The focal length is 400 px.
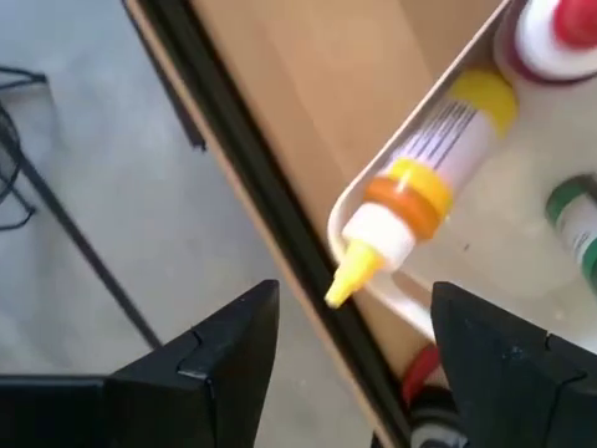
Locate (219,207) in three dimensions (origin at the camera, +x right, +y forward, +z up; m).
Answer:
(-0.237, 1.231, 0.051)

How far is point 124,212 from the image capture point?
135.6cm

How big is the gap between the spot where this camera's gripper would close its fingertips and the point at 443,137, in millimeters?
85

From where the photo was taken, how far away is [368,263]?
0.505 feet

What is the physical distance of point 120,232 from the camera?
139.6 cm

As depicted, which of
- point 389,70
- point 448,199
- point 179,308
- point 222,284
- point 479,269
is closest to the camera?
point 448,199

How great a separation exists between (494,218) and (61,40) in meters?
1.355

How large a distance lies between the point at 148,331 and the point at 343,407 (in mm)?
783

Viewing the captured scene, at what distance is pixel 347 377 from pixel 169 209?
1.124 metres

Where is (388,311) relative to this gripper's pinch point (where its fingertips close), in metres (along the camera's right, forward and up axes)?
(0.043, 0.147, -0.036)

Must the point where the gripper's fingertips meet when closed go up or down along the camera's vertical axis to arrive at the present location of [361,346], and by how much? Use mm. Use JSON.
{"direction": "down", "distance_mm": 59}

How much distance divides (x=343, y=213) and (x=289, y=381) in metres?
1.407

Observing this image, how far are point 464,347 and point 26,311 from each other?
206.6cm

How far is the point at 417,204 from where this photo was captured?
14.9 centimetres

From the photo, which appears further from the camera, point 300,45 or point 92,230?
point 92,230

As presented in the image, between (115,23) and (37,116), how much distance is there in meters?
0.440

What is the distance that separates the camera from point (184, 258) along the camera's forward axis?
1351mm

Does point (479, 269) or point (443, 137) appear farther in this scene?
point (479, 269)

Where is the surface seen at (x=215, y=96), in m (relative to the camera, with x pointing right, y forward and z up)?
(-0.045, 0.223, 0.070)

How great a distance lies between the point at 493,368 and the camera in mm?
73

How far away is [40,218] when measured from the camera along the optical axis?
149.3cm

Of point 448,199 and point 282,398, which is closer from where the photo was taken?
point 448,199

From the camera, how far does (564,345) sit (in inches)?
2.62

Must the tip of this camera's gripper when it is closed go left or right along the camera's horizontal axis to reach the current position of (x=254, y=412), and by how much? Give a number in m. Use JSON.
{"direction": "left", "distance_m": 0.024}

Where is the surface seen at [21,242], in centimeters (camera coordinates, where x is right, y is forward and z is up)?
(-105.5, 157.4, -6.9)

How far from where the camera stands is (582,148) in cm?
18.9

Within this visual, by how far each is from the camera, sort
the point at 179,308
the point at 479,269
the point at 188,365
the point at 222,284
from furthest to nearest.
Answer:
the point at 179,308 → the point at 222,284 → the point at 479,269 → the point at 188,365
